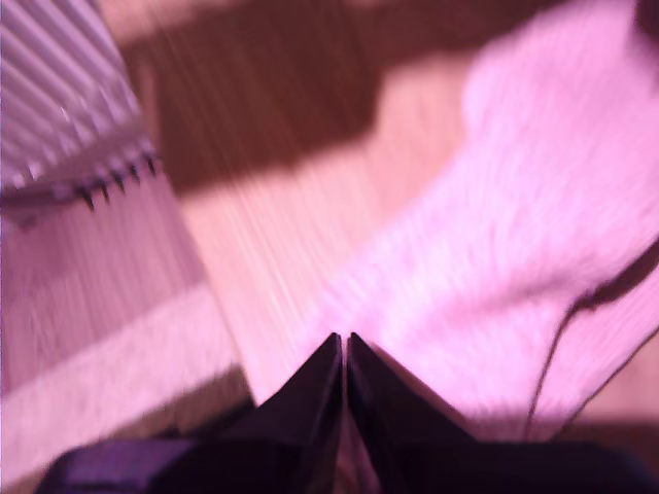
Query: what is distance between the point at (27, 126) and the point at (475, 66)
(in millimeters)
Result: 1051 millimeters
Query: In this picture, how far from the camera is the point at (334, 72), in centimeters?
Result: 20.2 centimeters
